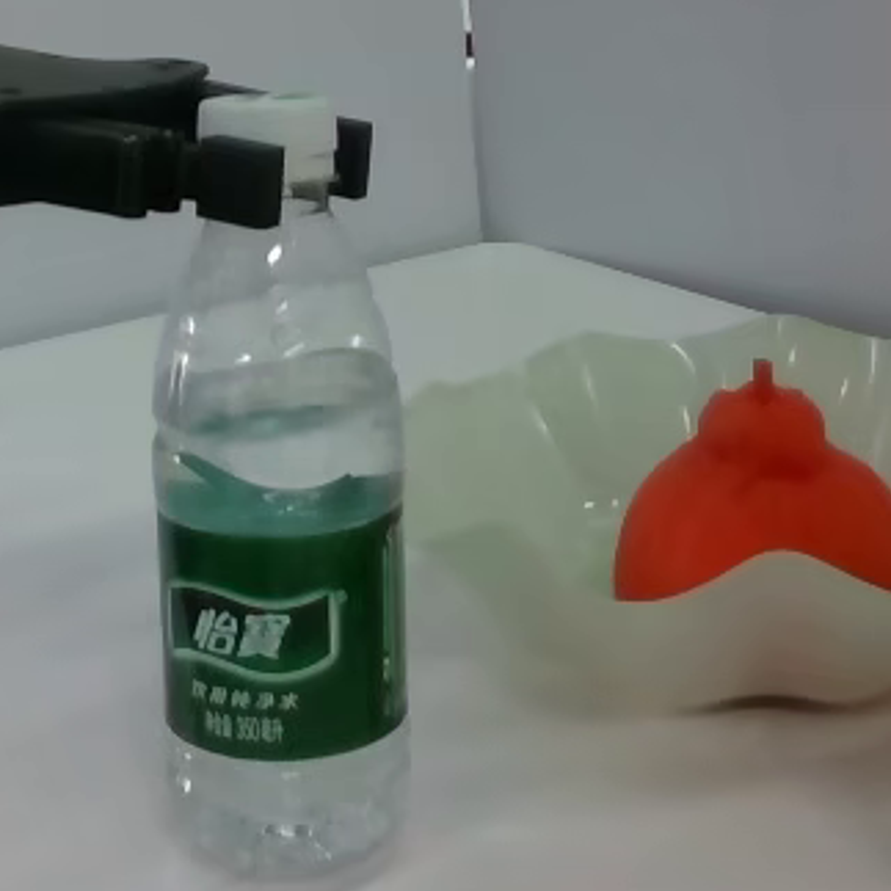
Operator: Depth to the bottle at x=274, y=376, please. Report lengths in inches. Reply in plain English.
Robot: Looking through the camera, the bottle at x=274, y=376 is about 14.6 inches away.
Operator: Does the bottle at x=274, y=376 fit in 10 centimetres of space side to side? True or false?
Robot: true
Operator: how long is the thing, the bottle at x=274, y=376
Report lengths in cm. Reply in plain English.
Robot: Tip to tip, the bottle at x=274, y=376 measures about 18.1 centimetres.
